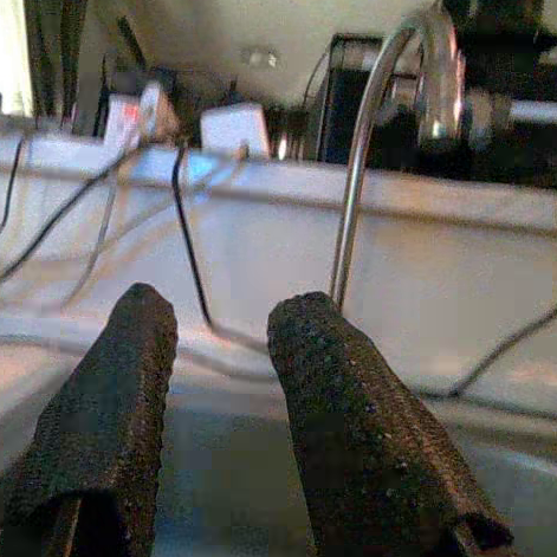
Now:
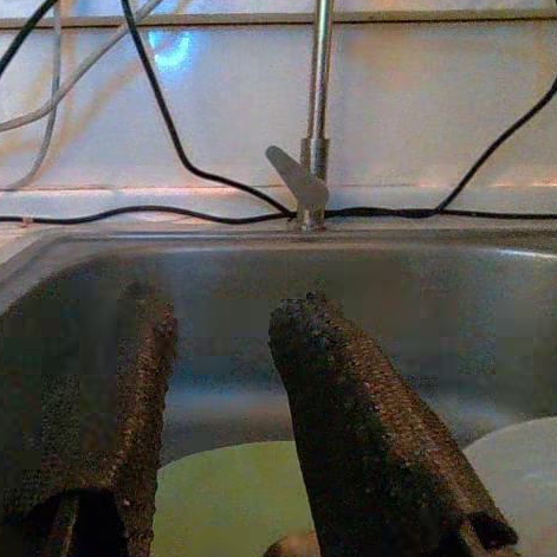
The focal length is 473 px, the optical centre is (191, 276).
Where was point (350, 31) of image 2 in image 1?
[376, 221]
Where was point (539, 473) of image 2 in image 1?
out of view
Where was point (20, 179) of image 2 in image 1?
[55, 304]
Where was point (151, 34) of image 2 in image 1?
[197, 199]
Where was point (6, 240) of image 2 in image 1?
[29, 366]
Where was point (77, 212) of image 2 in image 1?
hidden
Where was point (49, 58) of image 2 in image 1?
[102, 205]
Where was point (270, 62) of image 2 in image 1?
[299, 236]
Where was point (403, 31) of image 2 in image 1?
[425, 226]
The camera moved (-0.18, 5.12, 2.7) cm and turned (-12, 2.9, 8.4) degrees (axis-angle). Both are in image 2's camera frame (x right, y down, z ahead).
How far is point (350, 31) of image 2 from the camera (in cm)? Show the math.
In image 1: (376, 221)
Lens distortion: small
Corrected for the turn = (376, 221) rotated by (12, -2.9, -8.4) degrees = (340, 93)
Parallax in y = 93 − 31 = 62 px
Pixels from centre = 93 − 276 = -183 px
Depth = (focal length × move down − pixels from centre × move ahead) / parallax = (473 × 5.12 − (-183) × 2.7) / 62 = (2421.76 − (-494.1)) / 62 = 2915.86 / 62 = 47.0 cm
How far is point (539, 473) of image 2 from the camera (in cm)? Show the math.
In image 1: out of view, so can't triangulate
Depth by eye ≈ 33.8 cm
